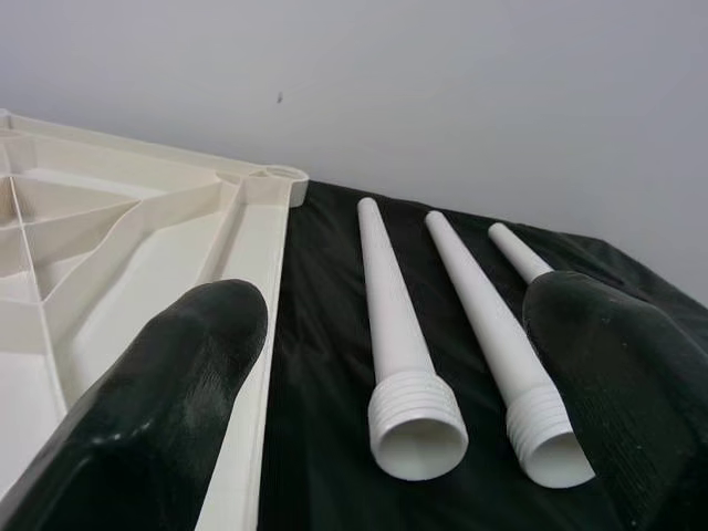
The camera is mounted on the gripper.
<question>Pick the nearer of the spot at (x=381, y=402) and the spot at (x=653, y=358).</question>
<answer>the spot at (x=653, y=358)</answer>
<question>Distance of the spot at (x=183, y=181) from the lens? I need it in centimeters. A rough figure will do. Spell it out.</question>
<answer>forty-six centimetres</answer>
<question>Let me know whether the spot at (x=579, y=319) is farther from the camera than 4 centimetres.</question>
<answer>yep</answer>
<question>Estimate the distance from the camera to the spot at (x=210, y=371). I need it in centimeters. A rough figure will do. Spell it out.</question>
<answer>seven centimetres</answer>
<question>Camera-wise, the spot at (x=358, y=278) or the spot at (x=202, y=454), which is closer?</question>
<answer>the spot at (x=202, y=454)</answer>
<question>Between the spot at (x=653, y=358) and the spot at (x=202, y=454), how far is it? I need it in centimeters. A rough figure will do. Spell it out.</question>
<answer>seven centimetres</answer>
